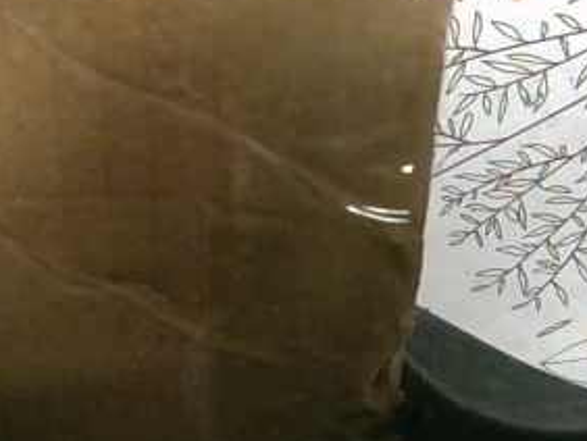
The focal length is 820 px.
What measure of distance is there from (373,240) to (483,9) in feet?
0.317

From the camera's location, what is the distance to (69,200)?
0.237 feet

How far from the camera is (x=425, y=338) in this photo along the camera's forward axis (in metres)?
0.096

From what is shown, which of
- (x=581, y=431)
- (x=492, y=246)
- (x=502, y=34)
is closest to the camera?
(x=581, y=431)

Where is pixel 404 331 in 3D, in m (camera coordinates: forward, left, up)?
(0.087, -0.011, -0.011)

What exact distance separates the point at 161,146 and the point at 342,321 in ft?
0.085

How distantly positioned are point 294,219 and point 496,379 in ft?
0.082

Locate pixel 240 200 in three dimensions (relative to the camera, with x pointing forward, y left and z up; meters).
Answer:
(0.074, 0.005, 0.002)

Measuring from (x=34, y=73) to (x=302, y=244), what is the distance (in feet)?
0.096

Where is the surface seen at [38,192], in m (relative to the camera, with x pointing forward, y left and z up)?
(0.072, 0.023, 0.002)

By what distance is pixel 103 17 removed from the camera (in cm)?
6.5

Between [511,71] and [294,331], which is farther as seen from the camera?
[511,71]

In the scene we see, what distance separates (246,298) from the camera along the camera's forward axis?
0.079m

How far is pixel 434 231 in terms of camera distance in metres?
0.182

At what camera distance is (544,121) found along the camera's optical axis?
17.3 centimetres

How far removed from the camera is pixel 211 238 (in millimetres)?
75

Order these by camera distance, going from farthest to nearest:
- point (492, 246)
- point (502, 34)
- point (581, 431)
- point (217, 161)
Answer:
point (492, 246) > point (502, 34) > point (217, 161) > point (581, 431)

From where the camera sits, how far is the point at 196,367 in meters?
0.081

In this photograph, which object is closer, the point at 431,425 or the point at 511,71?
the point at 431,425

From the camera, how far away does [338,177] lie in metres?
0.076

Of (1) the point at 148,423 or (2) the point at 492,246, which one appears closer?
(1) the point at 148,423
